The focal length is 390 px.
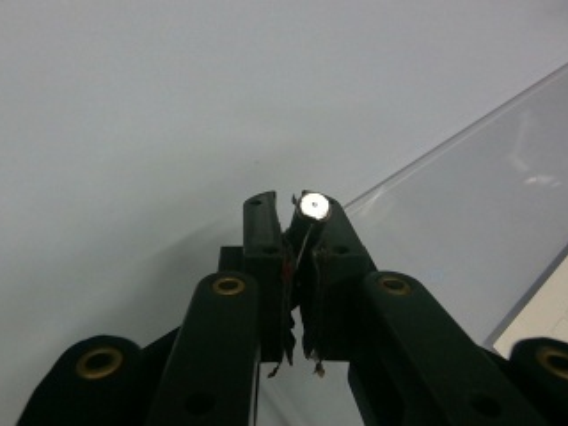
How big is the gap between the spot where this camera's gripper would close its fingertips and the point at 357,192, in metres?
0.053

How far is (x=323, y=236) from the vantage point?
0.087 m

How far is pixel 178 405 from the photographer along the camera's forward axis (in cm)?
4.8

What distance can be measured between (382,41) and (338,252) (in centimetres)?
16.1

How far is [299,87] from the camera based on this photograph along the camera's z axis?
7.09 inches

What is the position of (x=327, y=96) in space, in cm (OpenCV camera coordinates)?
(2.0, -5.4, 18.0)

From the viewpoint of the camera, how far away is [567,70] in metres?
0.217

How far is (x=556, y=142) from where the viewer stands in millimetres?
187

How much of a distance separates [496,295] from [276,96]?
0.118 m

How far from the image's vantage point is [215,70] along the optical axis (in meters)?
0.178

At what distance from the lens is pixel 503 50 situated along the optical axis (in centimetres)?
21.7

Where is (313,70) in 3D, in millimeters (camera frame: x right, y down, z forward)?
(14, -69, 187)

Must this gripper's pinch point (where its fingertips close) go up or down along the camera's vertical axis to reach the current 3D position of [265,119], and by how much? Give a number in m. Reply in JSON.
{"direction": "up", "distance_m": 0.048}

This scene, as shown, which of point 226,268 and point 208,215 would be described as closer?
point 226,268

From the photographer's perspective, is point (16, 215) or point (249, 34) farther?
point (249, 34)

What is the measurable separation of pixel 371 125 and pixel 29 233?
144 millimetres

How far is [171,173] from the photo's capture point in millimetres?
147

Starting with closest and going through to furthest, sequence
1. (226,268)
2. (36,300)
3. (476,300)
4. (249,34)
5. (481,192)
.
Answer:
(226,268) < (36,300) < (476,300) < (481,192) < (249,34)

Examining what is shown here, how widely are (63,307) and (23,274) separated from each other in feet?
0.061

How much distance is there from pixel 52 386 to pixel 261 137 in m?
0.126

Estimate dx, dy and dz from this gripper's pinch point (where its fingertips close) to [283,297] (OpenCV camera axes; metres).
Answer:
(0.000, 0.010, -0.033)

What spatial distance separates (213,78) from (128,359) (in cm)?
14.4

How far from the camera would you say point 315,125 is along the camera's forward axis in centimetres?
17.0

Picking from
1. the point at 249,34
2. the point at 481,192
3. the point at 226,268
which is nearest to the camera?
the point at 226,268

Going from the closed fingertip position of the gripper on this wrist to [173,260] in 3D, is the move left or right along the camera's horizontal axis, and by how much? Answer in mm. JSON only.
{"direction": "left", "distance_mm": 38}

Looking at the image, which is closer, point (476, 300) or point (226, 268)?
point (226, 268)

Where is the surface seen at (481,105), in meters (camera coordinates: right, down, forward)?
(0.094, -0.052, 0.192)
